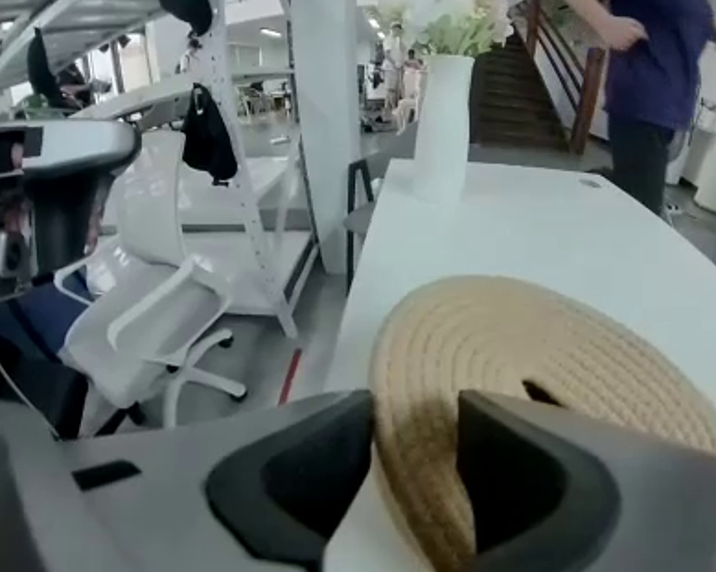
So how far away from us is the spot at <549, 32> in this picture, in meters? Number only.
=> 2.343
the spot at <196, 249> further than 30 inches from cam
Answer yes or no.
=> yes
